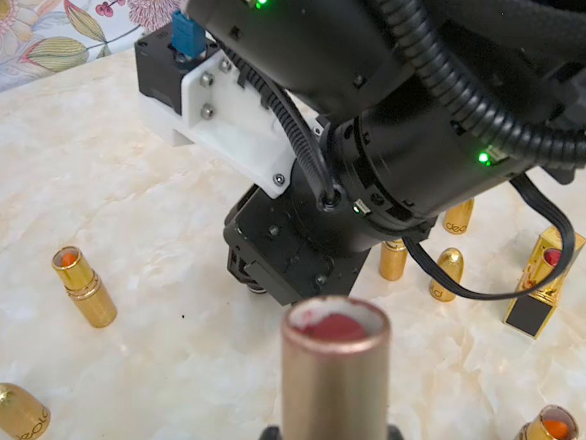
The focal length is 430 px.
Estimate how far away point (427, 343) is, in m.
0.281
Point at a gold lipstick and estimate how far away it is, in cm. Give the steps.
Location: (83, 283)
Endpoints: (59, 250), (109, 323)
Size in pixels = √((109 - 59)² + (323 - 250)²) = 88 px
Real size ≈ 5.7 cm
Distance = focal length · real size / size in pixels = 430 · 5.7 / 88 = 27.9 cm
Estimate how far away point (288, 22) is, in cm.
11.2
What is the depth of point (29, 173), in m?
0.386
